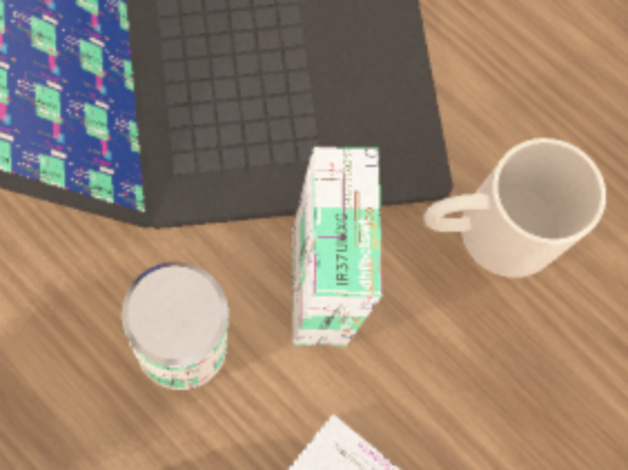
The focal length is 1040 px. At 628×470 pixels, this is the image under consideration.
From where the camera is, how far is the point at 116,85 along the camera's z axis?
76.6 centimetres

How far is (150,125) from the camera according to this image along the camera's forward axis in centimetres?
78.6

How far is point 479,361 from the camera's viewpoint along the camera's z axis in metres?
0.773

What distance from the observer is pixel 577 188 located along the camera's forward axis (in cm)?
74.9

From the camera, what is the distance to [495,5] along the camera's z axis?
33.52 inches

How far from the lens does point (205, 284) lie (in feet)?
2.117

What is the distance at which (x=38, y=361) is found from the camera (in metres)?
0.743

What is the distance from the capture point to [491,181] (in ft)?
2.351
